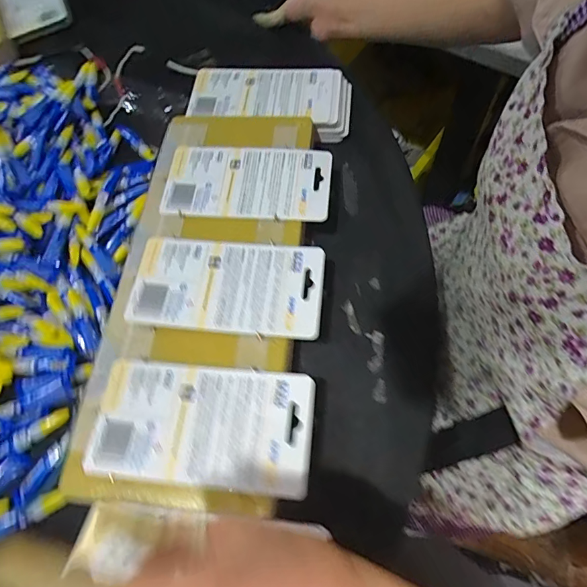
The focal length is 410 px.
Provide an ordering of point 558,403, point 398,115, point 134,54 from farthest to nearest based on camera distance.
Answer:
point 398,115
point 134,54
point 558,403

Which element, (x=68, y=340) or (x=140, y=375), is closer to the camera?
(x=140, y=375)

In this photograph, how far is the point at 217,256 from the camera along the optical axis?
387 millimetres

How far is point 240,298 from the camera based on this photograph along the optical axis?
369mm

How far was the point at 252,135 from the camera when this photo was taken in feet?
1.597

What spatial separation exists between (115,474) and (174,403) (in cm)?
6.6

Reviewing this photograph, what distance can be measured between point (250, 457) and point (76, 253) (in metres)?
0.293

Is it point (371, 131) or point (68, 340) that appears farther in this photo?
point (371, 131)

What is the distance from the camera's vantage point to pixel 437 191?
2.893ft

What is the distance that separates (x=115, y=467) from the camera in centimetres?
31.4

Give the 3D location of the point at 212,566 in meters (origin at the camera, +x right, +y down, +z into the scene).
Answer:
(-0.030, 0.103, 0.155)

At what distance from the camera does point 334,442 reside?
0.346 meters

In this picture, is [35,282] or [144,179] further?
[144,179]

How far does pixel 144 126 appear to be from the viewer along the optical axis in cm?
55.5

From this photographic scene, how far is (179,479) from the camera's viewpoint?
1.007ft

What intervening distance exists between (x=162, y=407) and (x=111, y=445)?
1.84 inches

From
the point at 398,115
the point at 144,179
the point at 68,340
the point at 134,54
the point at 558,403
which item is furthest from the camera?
the point at 398,115

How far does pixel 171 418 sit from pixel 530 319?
265 millimetres

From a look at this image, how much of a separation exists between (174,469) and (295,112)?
0.394 m

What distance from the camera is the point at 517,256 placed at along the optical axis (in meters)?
0.228

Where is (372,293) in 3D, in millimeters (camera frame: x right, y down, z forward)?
(77, 0, 402)

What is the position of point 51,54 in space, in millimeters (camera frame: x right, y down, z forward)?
(-378, -374, 643)

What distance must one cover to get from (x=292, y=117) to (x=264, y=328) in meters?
0.262
